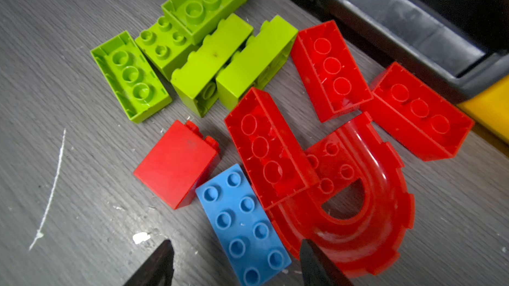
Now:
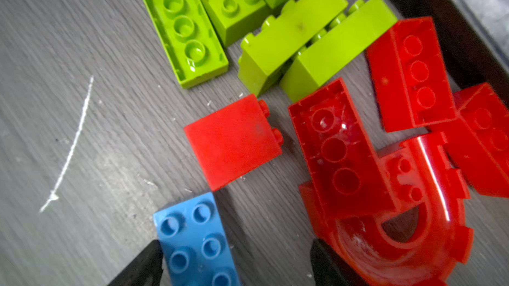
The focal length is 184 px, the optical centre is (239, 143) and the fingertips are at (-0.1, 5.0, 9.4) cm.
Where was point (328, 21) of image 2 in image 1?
[239, 44]
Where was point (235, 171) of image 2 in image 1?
[184, 184]
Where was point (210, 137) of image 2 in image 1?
[156, 160]
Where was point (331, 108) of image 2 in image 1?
[253, 114]
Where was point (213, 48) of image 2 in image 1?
[157, 85]
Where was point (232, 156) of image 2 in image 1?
[178, 172]
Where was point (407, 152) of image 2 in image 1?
[335, 136]
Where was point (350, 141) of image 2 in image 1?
[270, 138]
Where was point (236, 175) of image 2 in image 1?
[187, 188]
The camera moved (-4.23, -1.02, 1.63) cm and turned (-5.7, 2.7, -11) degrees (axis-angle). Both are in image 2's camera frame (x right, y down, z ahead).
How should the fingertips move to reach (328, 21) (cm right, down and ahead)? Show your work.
In image 1: (239, 44)
Lens distortion: small
Corrected for the turn = (239, 44) rotated by (5.7, -2.7, 11) degrees = (252, 20)
Disparity in x = 252 − 328 = -76 px
Pixels from centre = 252 − 239 = 13 px
Depth = (focal length × move right − pixels from centre × move ahead) ÷ disparity = (184 × (-4.23) − 13 × 1.63) ÷ (-76) = (-778.32 − 21.19) ÷ (-76) = -799.51 ÷ (-76) = 10.5 cm
Right of the camera ≈ 5.1 cm
Down from the camera ≈ -6.5 cm
Offset = (right, down, depth) − fingertips = (5.1, -6.5, 10.5) − (-0.1, 5.0, 9.4) = (5.2, -11.5, 1.1) cm
Would closing now pinch that exact spot? no
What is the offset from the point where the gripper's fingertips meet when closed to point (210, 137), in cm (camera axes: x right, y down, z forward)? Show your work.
In image 1: (156, 160)
Lens distortion: small
Corrected for the turn = (156, 160) rotated by (5.7, -2.7, 11) degrees = (145, 125)
Disparity in x = 145 − 210 = -65 px
Pixels from centre = 145 − 239 = -94 px
Depth = (focal length × move right − pixels from centre × move ahead) ÷ disparity = (184 × (-4.23) − (-94) × 1.63) ÷ (-65) = (-778.32 − (-153.22)) ÷ (-65) = -625.1 ÷ (-65) = 9.6 cm
Right of the camera = (x − centre x) × depth ÷ focal length = (210 − 239) × 9.6 ÷ 184 = -1.5 cm
Down from the camera = (y − centre y) × depth ÷ focal length = (137 − 143) × 9.6 ÷ 184 = -0.3 cm
Offset = (right, down, depth) − fingertips = (-1.5, -0.3, 9.6) − (-0.1, 5.0, 9.4) = (-1.4, -5.3, 0.2) cm
Would closing now pinch that exact spot? no
